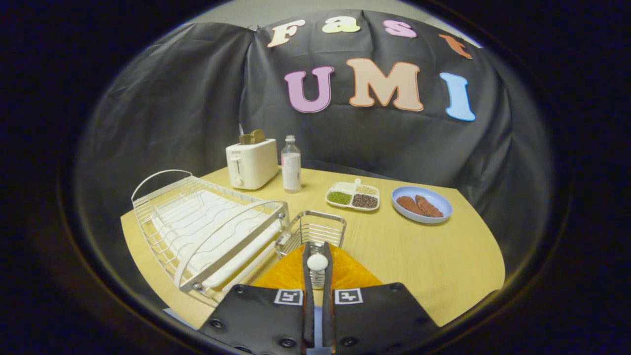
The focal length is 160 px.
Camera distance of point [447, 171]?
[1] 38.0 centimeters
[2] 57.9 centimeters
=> 2
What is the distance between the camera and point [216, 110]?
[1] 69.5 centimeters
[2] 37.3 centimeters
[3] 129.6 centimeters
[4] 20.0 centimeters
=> 1
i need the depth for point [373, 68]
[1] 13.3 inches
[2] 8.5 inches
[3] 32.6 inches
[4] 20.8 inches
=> 4
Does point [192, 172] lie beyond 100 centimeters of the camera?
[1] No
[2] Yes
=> 1
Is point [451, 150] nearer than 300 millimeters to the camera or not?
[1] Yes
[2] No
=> 2
